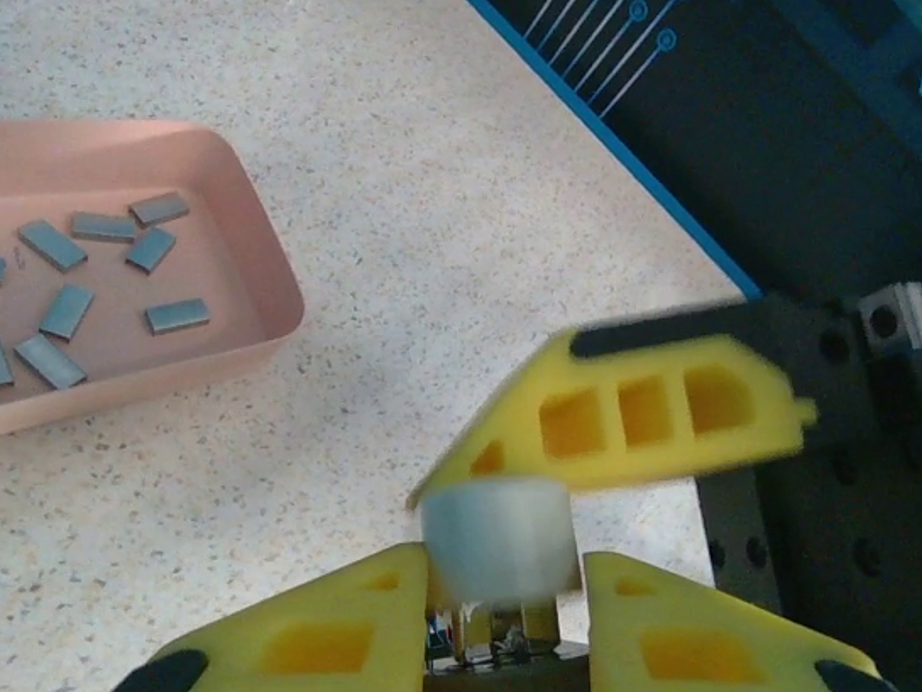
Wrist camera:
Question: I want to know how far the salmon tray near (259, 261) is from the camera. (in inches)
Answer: about 13.2 in

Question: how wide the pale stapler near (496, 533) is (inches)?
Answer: about 0.8 in

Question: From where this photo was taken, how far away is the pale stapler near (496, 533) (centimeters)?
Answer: about 8.8 cm

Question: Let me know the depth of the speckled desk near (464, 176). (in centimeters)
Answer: about 49.0 cm

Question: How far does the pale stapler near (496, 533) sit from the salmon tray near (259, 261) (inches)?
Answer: about 11.1 in

